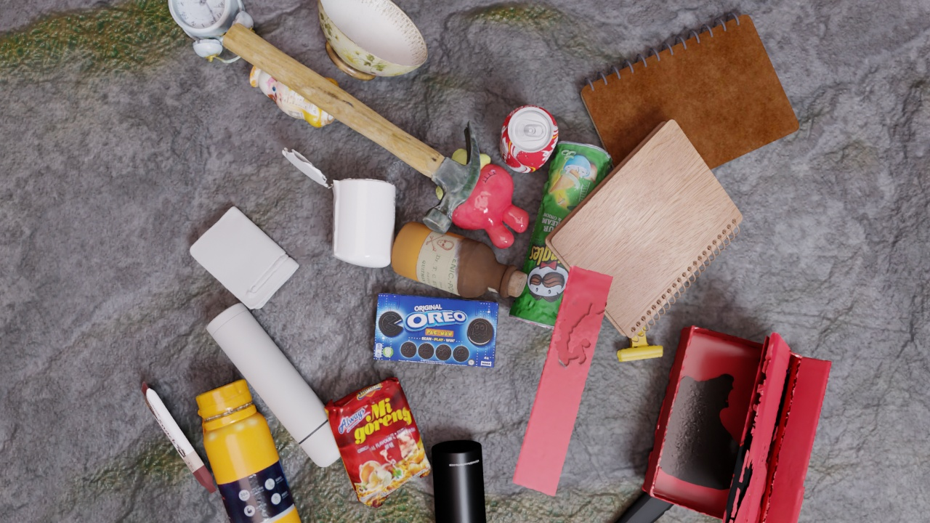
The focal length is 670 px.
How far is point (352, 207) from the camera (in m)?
0.754
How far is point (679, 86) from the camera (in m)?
0.810
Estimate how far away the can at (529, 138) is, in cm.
78.6
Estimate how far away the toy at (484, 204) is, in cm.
81.6
